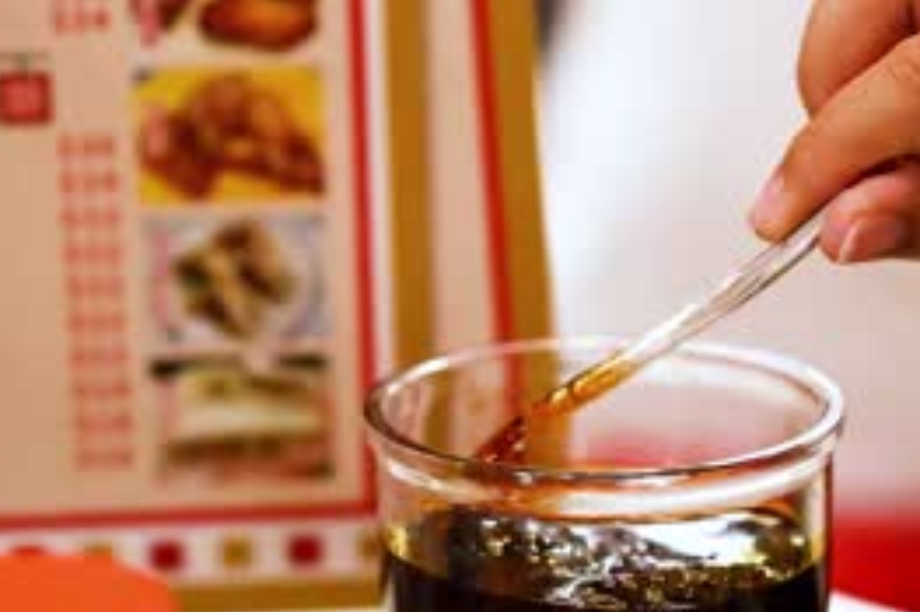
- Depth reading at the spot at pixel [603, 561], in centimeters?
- It's 52.9 cm away.
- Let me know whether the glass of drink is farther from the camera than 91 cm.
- No
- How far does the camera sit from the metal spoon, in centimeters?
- That's 56.1 cm.
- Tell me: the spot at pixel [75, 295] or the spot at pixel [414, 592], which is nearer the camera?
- It's the spot at pixel [414, 592].
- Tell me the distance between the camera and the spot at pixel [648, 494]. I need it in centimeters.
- Roughly 52.4 cm.
